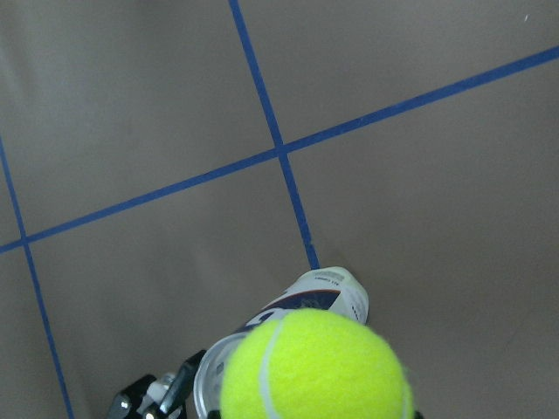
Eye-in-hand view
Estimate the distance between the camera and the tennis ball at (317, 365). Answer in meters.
0.132 m
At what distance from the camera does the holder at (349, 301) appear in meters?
0.335 m
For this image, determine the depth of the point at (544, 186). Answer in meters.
0.346 m
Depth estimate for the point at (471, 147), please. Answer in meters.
0.364 m
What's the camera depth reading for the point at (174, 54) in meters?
0.465 m
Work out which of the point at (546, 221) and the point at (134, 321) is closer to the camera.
the point at (546, 221)
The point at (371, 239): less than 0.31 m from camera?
no
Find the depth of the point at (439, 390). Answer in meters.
0.385 m
